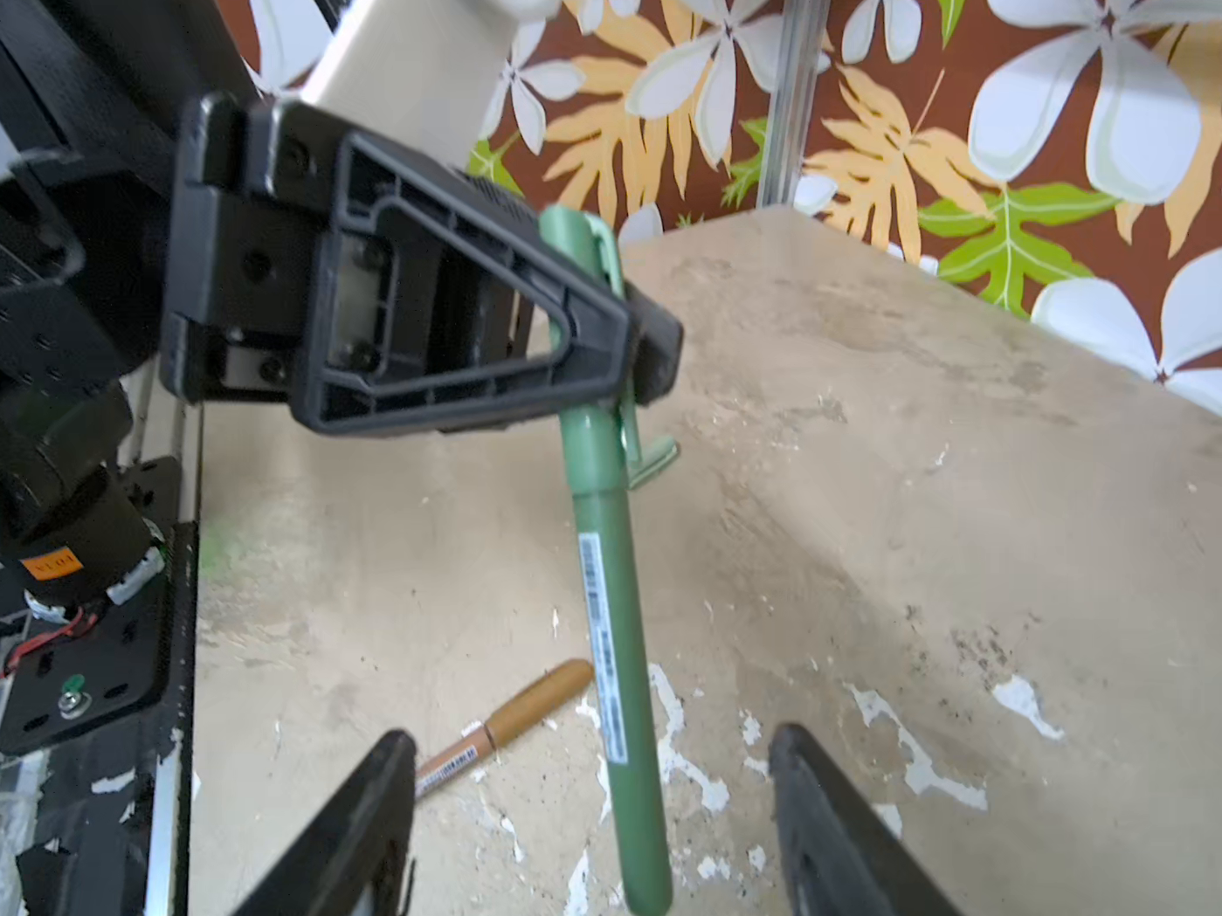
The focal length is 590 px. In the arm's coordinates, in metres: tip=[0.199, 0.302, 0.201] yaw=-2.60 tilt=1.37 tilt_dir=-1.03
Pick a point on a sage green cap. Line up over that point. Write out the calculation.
Sage green cap: at (571, 237)
Spot straight below the gripper: below the image
Offset right in the image ≈ 0.001 m
Offset up in the image ≈ 0.077 m
Image right, in the arm's axes = (cos(yaw), sin(yaw)) = (cos(-2.60), sin(-2.60)) = (-0.857, -0.516)
Image up, in the arm's axes = (-sin(yaw), cos(yaw)) = (0.516, -0.857)
Move = offset right × image right + offset up × image up = 0.001 × (-0.857, -0.516) + 0.077 × (0.516, -0.857) = (0.039, -0.067) m
Goal = tip + move = (0.199, 0.302) + (0.039, -0.067) = (0.238, 0.235) m
Length of the move = √(0.039² + (-0.067)²) = 0.078 m
Lined up to begin with (within 0.02 m)? 0.078 ≥ 0.02, so no
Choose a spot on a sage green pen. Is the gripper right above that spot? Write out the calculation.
Sage green pen: at (614, 629)
Spot straight below the gripper: below the image
Offset right in the image ≈ 0.007 m
Offset up in the image ≈ 0.026 m
Image right, in the arm's axes = (cos(yaw), sin(yaw)) = (cos(-2.60), sin(-2.60)) = (-0.857, -0.516)
Image up, in the arm's axes = (-sin(yaw), cos(yaw)) = (0.516, -0.857)
Move = offset right × image right + offset up × image up = 0.007 × (-0.857, -0.516) + 0.026 × (0.516, -0.857) = (0.007, -0.026) m
Goal = tip + move = (0.199, 0.302) + (0.007, -0.026) = (0.206, 0.276) m
Length of the move = √(0.007² + (-0.026)²) = 0.027 m
Lined up (within 0.02 m)? 0.027 ≥ 0.02, so no
